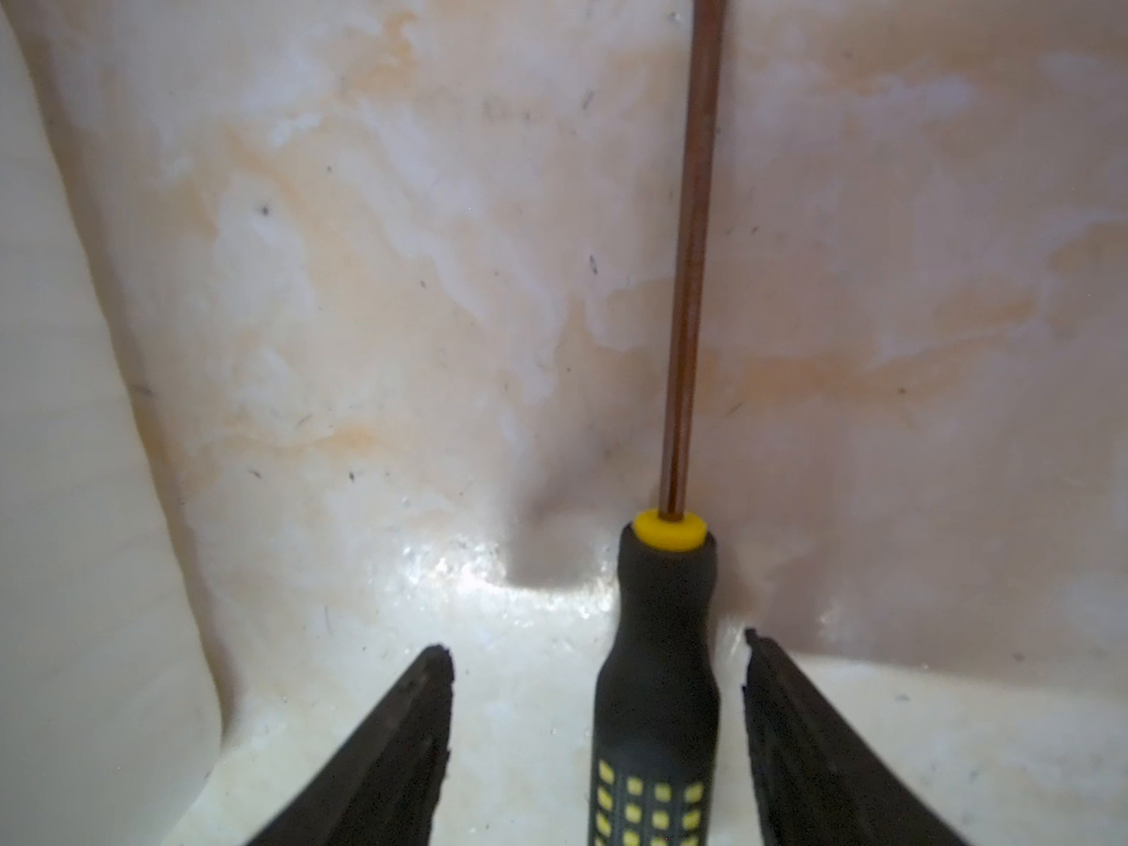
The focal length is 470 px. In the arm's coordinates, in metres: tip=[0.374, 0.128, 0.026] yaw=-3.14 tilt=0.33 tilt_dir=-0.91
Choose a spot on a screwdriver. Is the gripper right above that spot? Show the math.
Screwdriver: at (653, 695)
Where the gripper would land: (611, 694)
Offset right in the image: about 0.009 m
Offset up in the image: about 0.007 m
Image right, in the arm's axes = (cos(yaw), sin(yaw)) = (cos(-3.14), sin(-3.14)) = (-1.000, -0.002)
Image up, in the arm's axes = (-sin(yaw), cos(yaw)) = (0.002, -1.000)
Move = offset right * image right + offset up * image up = 0.009 * (-1.000, -0.002) + 0.007 * (0.002, -1.000) = (-0.009, -0.007) m
New position = tip + move = (0.374, 0.128) + (-0.009, -0.007) = (0.365, 0.121) m
Distance to move = sqrt((-0.009)^2 + (-0.007)^2) = 0.011 m
Lined up (within 0.02 m)? 0.011 < 0.02, so yes
